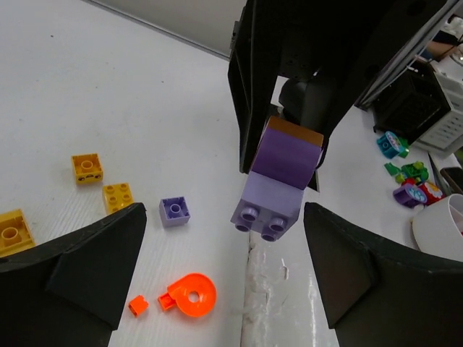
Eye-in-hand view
Operator: Assuming grippers parked at each side edge of the image and the closer one picks things up, will the left gripper pick up the small yellow brick at x=118, y=198?
Robot: yes
Operator: Pushing the small yellow brick at x=118, y=198 leftward: does that bring it nearer the image centre?
Robot: no
